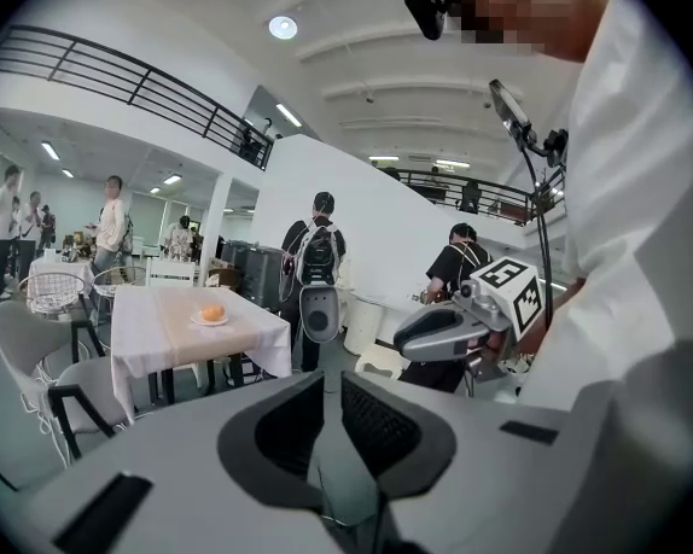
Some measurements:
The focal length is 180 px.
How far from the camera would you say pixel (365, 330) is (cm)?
Approx. 218.5 cm
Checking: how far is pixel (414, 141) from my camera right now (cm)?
Approx. 579.7 cm
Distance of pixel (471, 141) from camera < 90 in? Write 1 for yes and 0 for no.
0
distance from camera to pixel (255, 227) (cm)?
Approx. 376.3 cm
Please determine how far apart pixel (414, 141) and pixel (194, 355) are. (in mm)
Approx. 8165 mm
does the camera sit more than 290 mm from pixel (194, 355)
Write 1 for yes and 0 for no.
1
